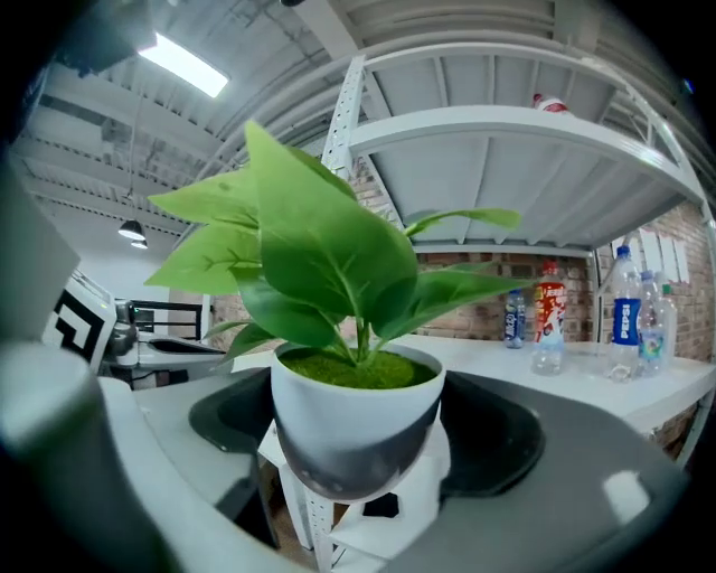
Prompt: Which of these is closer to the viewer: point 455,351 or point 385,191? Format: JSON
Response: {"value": "point 385,191"}

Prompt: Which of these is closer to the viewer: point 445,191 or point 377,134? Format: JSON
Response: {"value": "point 377,134"}

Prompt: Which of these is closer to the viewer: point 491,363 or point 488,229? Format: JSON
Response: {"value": "point 491,363"}

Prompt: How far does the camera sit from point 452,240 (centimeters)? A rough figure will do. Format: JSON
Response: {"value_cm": 67}

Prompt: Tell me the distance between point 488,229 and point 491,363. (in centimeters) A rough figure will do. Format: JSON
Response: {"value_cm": 47}

